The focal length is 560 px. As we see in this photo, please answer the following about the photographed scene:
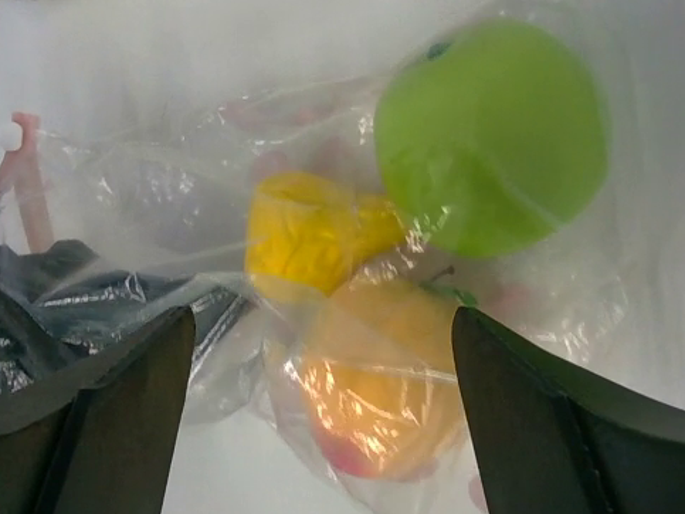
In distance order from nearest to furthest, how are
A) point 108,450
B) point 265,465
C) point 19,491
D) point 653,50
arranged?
point 19,491
point 108,450
point 653,50
point 265,465

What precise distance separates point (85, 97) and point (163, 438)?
1.129 feet

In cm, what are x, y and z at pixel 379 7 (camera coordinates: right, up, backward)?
(1.7, 11.8, -26.1)

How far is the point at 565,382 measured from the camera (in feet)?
0.31

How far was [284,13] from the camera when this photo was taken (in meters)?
0.29

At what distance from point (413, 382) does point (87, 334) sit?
0.14 m

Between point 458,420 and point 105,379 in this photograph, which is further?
point 458,420

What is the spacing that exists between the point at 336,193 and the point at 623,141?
0.12 m

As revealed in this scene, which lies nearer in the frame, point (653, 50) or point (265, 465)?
point (653, 50)

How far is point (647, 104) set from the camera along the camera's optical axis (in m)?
0.21

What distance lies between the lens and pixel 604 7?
211 mm

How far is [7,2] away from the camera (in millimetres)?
431

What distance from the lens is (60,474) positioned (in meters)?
0.08

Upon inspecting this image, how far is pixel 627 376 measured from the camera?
0.743 feet

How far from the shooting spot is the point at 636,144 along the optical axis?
0.698 feet

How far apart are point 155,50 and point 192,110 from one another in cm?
5.0

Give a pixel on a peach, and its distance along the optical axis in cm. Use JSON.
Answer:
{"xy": [386, 384], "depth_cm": 20.4}

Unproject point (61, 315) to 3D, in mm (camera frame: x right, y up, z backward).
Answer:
(-123, -26, -240)

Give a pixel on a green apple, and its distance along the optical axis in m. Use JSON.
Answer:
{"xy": [492, 135], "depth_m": 0.202}
